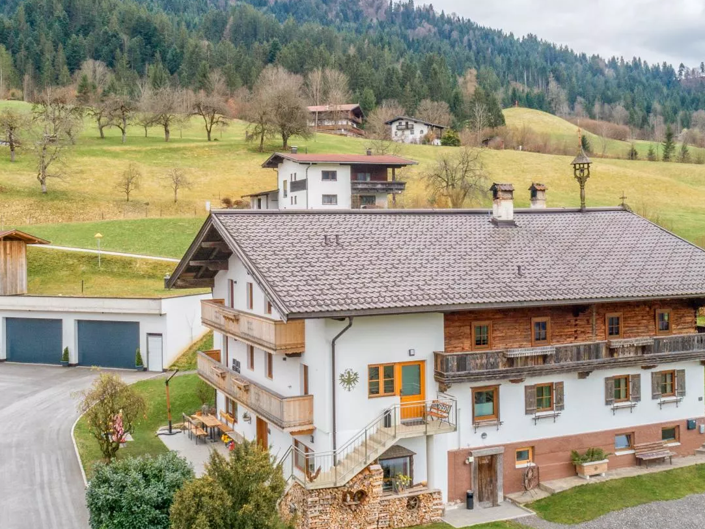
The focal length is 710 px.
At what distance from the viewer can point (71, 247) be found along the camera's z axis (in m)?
51.4

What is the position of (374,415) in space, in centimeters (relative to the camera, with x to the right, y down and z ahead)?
(63, 432, 2054)

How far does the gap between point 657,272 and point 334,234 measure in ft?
37.5

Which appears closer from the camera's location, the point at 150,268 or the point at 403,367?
the point at 403,367

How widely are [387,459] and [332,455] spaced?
71.8 inches

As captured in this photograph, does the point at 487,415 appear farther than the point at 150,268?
No

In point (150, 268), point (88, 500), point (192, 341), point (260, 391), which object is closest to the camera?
point (88, 500)

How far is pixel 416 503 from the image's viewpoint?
20.5 metres

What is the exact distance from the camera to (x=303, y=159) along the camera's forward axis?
64.6 meters

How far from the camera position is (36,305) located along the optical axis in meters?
39.1

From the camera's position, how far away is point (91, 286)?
44950 mm

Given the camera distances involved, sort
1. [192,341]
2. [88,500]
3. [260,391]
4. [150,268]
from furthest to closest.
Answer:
[150,268], [192,341], [260,391], [88,500]

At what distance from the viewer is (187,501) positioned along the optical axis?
1387 cm

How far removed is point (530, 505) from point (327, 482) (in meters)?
6.85

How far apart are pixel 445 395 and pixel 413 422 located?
1436 mm

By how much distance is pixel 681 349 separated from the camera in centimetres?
2478

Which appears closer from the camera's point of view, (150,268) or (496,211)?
(496,211)

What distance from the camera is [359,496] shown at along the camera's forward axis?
1973 centimetres

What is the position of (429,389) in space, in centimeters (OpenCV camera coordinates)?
(230, 374, 2142)

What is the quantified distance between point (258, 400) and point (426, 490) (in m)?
5.65

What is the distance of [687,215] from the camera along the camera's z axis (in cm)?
8062

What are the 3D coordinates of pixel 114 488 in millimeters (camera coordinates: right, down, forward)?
(-5900, 5566, 17582)

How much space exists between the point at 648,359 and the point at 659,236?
19.5 ft
